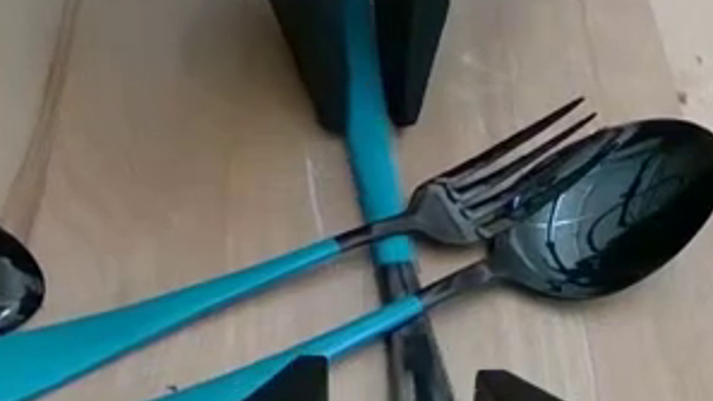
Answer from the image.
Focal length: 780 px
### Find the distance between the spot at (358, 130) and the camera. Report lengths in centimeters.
21.8

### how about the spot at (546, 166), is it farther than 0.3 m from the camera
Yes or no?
No

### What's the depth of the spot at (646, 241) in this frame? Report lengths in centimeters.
19.6

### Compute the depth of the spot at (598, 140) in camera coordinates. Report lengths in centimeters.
20.6

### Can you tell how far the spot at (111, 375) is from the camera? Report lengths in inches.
6.7

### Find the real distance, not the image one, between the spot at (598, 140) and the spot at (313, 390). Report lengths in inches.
5.5

